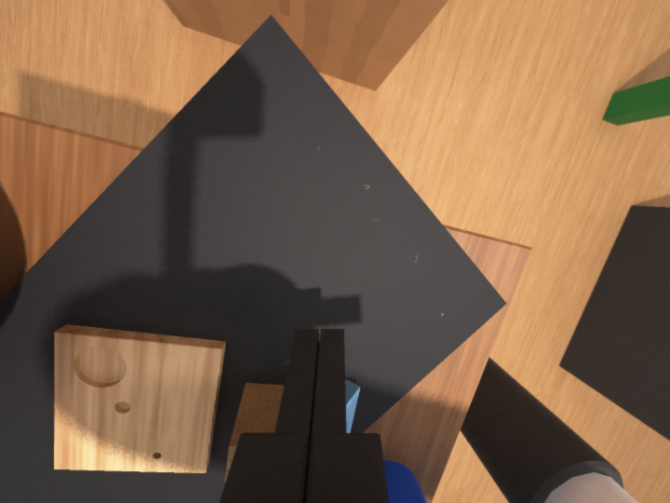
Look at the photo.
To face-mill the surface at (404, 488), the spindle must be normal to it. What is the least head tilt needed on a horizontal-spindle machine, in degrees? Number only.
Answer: 4
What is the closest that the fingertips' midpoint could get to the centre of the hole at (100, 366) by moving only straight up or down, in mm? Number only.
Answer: 126
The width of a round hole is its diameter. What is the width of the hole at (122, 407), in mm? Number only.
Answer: 8
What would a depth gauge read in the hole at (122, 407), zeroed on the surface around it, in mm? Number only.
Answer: 3
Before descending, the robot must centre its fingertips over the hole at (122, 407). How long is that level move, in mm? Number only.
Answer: 127
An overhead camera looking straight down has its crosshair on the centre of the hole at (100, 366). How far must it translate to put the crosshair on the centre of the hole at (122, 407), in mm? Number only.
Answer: 29
